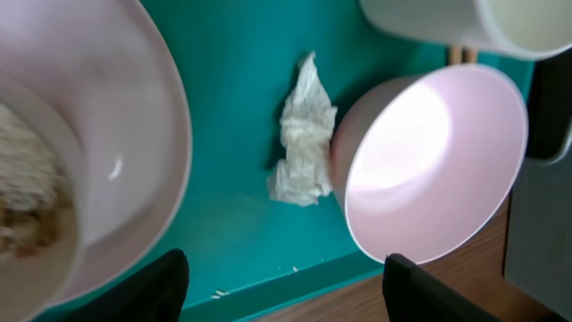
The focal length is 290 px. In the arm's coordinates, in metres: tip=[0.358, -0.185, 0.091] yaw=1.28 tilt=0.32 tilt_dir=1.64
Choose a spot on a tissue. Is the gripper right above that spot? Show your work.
Tissue: at (298, 180)
Where the gripper would land: (241, 168)
Offset right in the image: about 0.028 m
Offset up in the image: about -0.001 m
Image right, in the arm's axes = (cos(yaw), sin(yaw)) = (cos(1.28), sin(1.28)) = (0.287, 0.958)
Image up, in the arm's axes = (-sin(yaw), cos(yaw)) = (-0.958, 0.287)
Move = offset right * image right + offset up * image up = 0.028 * (0.287, 0.958) + (-0.001) * (-0.958, 0.287) = (0.009, 0.027) m
New position = tip + move = (0.358, -0.185) + (0.009, 0.027) = (0.367, -0.158) m
Length of the move = sqrt(0.009^2 + 0.027^2) = 0.028 m
Lined up (within 0.02 m)? 0.028 >= 0.02, so no
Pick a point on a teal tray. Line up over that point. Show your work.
Teal tray: at (247, 236)
Where the gripper would land: (241, 168)
Offset right in the image: about 0.002 m
Offset up in the image: about -0.049 m
Image right, in the arm's axes = (cos(yaw), sin(yaw)) = (cos(1.28), sin(1.28)) = (0.287, 0.958)
Image up, in the arm's axes = (-sin(yaw), cos(yaw)) = (-0.958, 0.287)
Move = offset right * image right + offset up * image up = 0.002 * (0.287, 0.958) + (-0.049) * (-0.958, 0.287) = (0.048, -0.012) m
New position = tip + move = (0.358, -0.185) + (0.048, -0.012) = (0.406, -0.197) m
Length of the move = sqrt(0.048^2 + (-0.012)^2) = 0.049 m
Lined up before moving (within 0.02 m)? 0.049 >= 0.02, so no
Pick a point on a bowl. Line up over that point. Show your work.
Bowl: at (430, 141)
Where the gripper would land: (241, 168)
Offset right in the image: about 0.130 m
Offset up in the image: about 0.011 m
Image right, in the arm's axes = (cos(yaw), sin(yaw)) = (cos(1.28), sin(1.28)) = (0.287, 0.958)
Image up, in the arm's axes = (-sin(yaw), cos(yaw)) = (-0.958, 0.287)
Move = offset right * image right + offset up * image up = 0.130 * (0.287, 0.958) + 0.011 * (-0.958, 0.287) = (0.027, 0.128) m
New position = tip + move = (0.358, -0.185) + (0.027, 0.128) = (0.385, -0.057) m
Length of the move = sqrt(0.027^2 + 0.128^2) = 0.131 m
Lined up before moving (within 0.02 m)? 0.131 >= 0.02, so no
